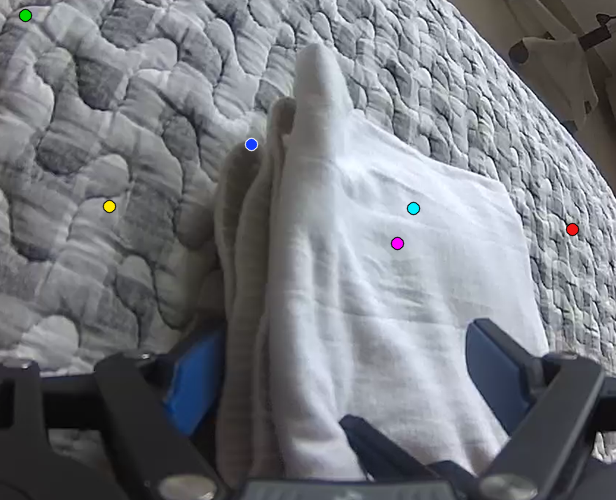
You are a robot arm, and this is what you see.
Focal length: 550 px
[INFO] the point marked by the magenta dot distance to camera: 20 centimetres
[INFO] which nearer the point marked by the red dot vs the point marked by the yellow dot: the point marked by the yellow dot
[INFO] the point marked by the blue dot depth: 18 centimetres
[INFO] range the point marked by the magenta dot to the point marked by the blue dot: 6 centimetres
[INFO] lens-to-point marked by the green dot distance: 15 centimetres
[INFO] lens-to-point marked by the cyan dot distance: 21 centimetres
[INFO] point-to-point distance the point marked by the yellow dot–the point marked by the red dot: 35 centimetres
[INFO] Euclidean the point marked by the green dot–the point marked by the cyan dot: 16 centimetres
